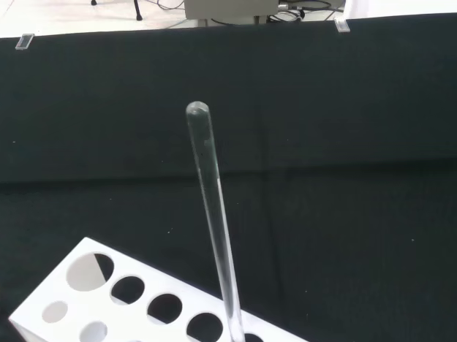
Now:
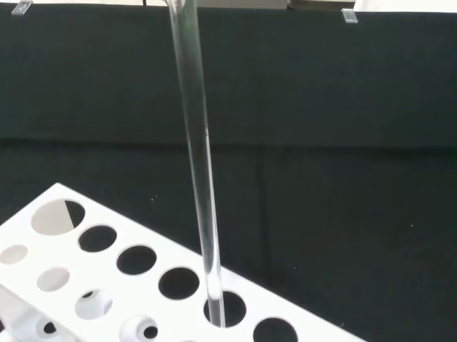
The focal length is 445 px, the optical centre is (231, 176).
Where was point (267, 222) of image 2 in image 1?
[277, 247]
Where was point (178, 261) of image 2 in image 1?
[201, 307]
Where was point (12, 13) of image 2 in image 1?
[16, 48]
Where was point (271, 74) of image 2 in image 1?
[269, 95]
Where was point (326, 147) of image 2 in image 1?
[326, 167]
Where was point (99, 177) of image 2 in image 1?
[116, 214]
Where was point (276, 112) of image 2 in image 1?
[277, 134]
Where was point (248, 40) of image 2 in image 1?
[244, 61]
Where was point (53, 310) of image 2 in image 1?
out of view
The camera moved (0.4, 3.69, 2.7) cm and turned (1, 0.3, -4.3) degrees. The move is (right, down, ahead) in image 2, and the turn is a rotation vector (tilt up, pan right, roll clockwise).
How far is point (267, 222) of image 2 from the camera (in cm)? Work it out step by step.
Same point in image 1: (277, 247)
Lens distortion: small
Corrected for the turn = (277, 247) rotated by (-1, -0.3, 4.3) degrees = (269, 258)
Parallax in y = 258 - 222 = 36 px
Pixels from centre = 258 - 176 = 82 px
Depth = (focal length * move down - pixels from centre * move ahead) / parallax = (445 * 3.69 - 82 * 2.7) / 36 = (1642.05 - 221.4) / 36 = 1420.65 / 36 = 39.5 cm
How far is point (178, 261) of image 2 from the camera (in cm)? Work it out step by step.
Same point in image 1: (201, 307)
Lens distortion: small
Corrected for the turn = (201, 307) rotated by (-1, -0.3, 4.3) degrees = (188, 313)
Parallax in y = 313 - 261 = 52 px
Pixels from centre = 313 - 176 = 137 px
Depth = (focal length * move down - pixels from centre * move ahead) / parallax = (445 * 3.69 - 137 * 2.7) / 52 = (1642.05 - 369.9) / 52 = 1272.15 / 52 = 24.5 cm
